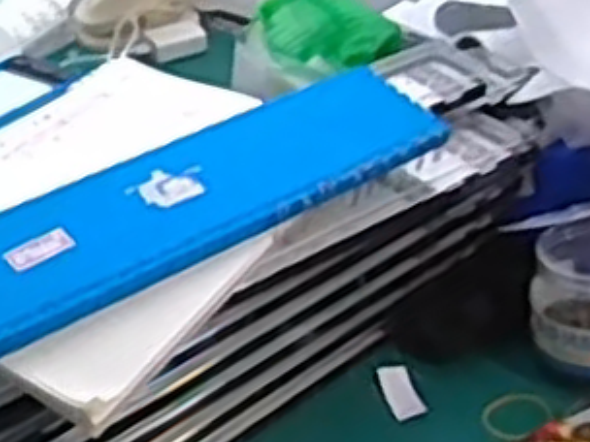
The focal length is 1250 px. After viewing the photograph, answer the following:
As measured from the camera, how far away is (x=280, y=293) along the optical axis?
742 millimetres

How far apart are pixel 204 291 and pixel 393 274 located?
175 mm

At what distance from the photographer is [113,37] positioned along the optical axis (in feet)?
4.058

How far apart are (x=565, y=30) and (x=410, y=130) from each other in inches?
6.76

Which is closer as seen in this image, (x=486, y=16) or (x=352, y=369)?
(x=352, y=369)

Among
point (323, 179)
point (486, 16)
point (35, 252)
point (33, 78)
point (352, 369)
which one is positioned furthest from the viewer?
point (33, 78)

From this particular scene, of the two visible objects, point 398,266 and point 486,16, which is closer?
point 398,266

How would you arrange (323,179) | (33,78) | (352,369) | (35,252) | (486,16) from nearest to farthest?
(35,252)
(323,179)
(352,369)
(486,16)
(33,78)

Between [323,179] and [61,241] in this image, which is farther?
[323,179]

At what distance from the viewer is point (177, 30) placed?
1.269 m

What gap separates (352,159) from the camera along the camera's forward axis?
2.399ft

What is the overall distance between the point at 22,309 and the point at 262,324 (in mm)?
178

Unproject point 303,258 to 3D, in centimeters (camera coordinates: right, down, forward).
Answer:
(0.5, 2.3, 74.4)

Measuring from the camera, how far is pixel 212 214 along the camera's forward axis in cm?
67.9

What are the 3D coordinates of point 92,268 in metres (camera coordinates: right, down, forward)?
(-0.103, 0.024, 0.631)

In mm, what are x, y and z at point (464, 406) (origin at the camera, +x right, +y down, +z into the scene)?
(105, 115, 770)

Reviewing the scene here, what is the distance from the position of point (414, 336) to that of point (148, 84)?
0.797ft

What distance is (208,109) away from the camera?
77.9 cm

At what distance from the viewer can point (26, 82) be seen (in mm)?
1156

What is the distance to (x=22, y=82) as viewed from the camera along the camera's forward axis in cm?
115.4

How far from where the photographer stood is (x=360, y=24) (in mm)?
1032

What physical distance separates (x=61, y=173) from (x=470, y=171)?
0.847 ft

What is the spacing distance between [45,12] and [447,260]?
1.893 feet
